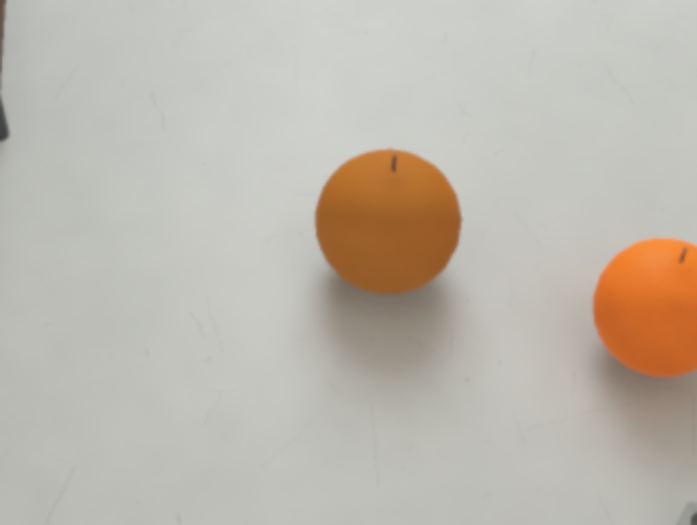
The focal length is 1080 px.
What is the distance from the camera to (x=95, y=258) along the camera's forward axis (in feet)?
2.087

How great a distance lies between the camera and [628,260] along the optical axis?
0.564m

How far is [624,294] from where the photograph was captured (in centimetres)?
55.5

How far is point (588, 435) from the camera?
1.841 feet

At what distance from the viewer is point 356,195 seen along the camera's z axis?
1.900ft

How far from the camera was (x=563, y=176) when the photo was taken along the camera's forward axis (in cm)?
70.6

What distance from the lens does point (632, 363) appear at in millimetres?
566

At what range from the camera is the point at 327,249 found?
597 millimetres
